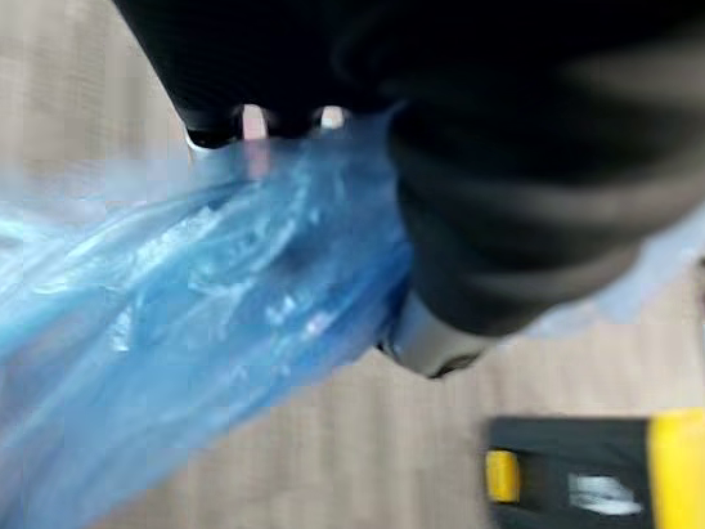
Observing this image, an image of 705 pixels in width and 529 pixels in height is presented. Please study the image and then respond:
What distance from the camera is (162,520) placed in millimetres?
547

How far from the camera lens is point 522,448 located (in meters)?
1.022

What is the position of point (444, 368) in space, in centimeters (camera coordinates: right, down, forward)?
(2.5, 2.8, 10.8)

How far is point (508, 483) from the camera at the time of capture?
1.019 m

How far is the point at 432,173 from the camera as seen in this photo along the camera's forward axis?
0.199 ft

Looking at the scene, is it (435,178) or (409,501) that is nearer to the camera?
(435,178)

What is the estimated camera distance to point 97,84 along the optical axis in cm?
62.2

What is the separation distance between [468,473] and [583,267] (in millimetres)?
1140

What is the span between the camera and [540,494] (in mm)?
975

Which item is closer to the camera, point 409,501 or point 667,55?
point 667,55

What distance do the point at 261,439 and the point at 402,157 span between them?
0.695 metres

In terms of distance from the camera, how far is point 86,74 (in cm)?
61.5

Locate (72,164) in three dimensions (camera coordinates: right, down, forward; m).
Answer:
(-0.387, -0.138, 0.579)

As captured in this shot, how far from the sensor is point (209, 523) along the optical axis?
0.585 m

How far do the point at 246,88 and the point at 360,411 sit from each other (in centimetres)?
80.3

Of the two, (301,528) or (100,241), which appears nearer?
(100,241)

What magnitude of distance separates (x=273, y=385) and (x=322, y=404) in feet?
2.217
